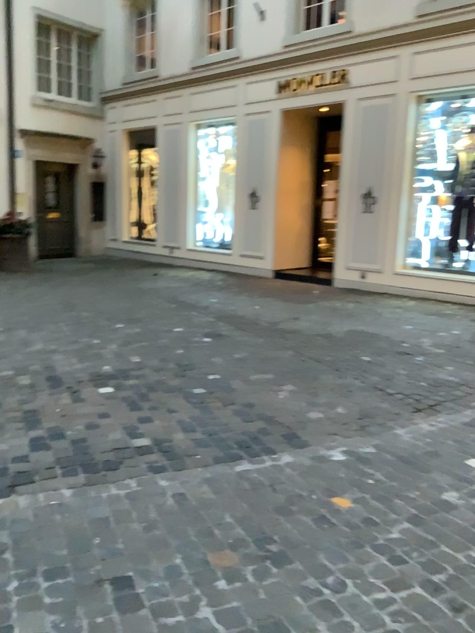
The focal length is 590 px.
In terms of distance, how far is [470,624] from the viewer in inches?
73.7

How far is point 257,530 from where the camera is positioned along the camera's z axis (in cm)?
241

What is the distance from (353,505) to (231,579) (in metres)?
0.77

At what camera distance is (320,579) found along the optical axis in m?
2.09

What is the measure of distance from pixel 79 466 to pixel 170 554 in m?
0.92

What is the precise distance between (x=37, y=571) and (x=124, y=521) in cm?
43

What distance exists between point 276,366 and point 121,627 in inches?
118

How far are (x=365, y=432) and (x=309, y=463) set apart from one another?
1.88 feet

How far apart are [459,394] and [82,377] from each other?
2703 mm

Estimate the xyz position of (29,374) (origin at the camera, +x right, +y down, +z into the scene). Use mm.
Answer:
(-1519, 429, 4319)

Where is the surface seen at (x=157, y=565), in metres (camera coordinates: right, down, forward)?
(-0.29, 0.90, 2.15)

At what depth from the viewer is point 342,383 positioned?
4.39 meters

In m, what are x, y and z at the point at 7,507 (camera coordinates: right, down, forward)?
(-0.99, 0.82, 2.54)

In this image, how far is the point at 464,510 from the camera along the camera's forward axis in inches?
102

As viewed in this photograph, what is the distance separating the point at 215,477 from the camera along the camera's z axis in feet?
9.46

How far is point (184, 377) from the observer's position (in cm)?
440

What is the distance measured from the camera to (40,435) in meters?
3.30

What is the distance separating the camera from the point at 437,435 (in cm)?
346
